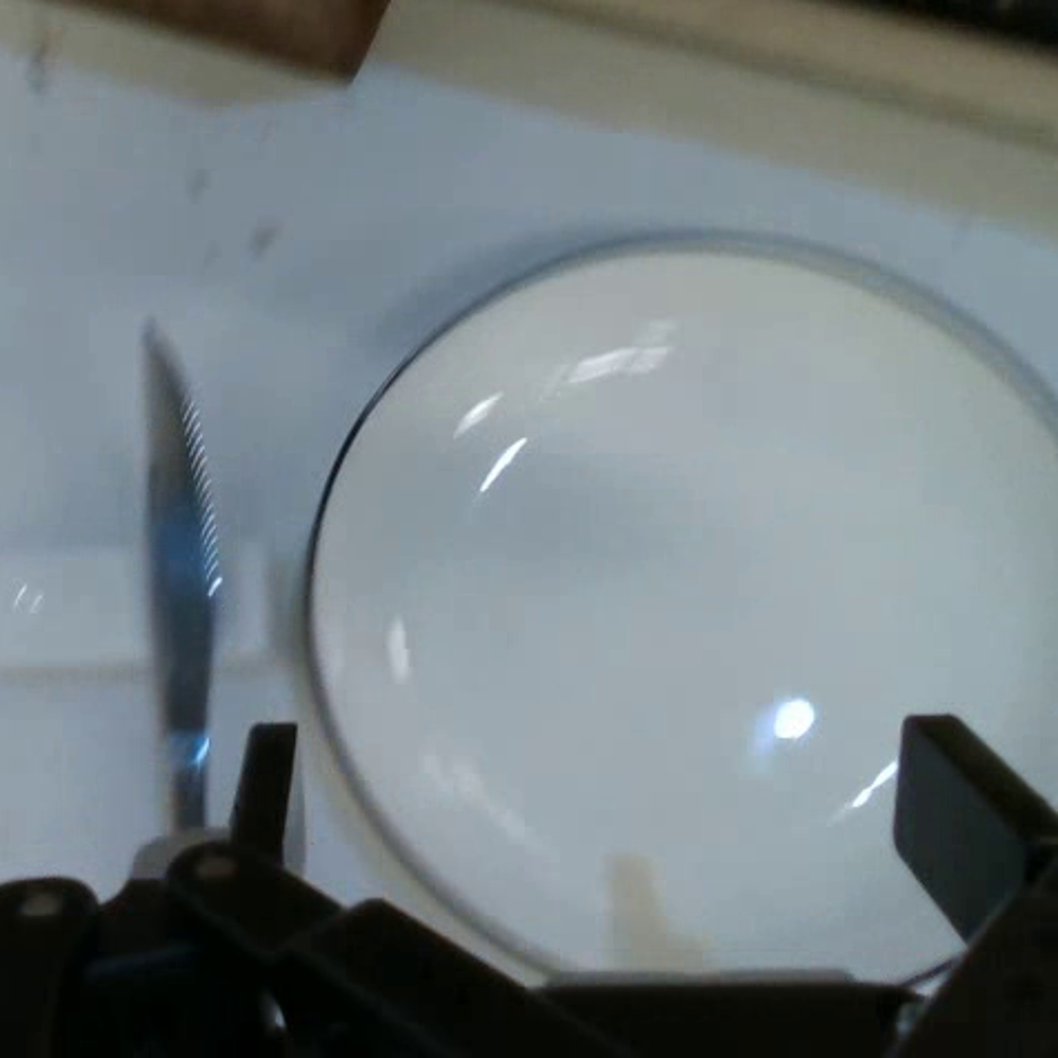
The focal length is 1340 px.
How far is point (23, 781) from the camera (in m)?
0.351
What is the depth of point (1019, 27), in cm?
30.7
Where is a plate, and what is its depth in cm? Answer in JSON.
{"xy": [699, 512], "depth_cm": 34.2}
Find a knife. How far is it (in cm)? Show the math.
Pixel: (185, 581)
Opposite edges: (148, 578), (220, 575)
Size in pixels = √((220 − 148)² + (578 − 575)²) = 72 px
True size ≈ 1.9 cm
Distance from the camera = focal length × true size ÷ size in pixels = 1340 × 1.9 ÷ 72 = 35.4 cm
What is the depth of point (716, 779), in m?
0.325
